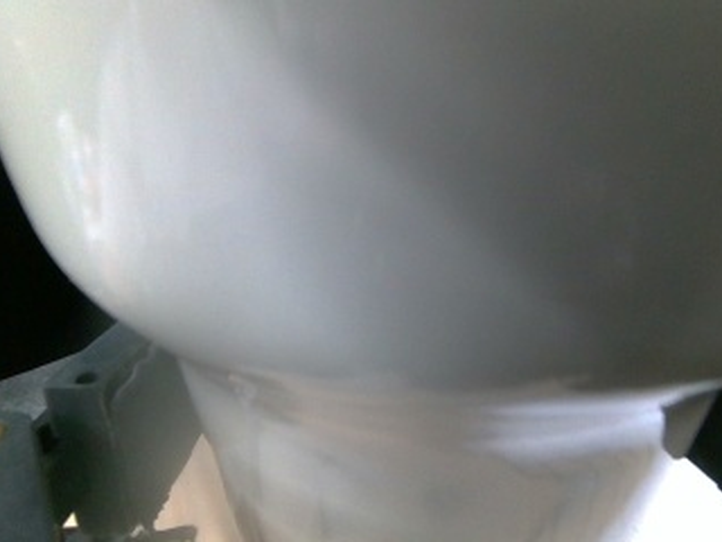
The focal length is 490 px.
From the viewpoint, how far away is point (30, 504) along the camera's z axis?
0.053 m

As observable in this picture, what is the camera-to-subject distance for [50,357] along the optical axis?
1.429m

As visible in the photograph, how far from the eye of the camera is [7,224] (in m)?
1.207

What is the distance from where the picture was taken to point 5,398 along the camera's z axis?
4.818ft

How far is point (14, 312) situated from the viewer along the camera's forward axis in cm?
131.9

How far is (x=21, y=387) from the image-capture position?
4.902 feet

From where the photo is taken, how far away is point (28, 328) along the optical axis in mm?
1358
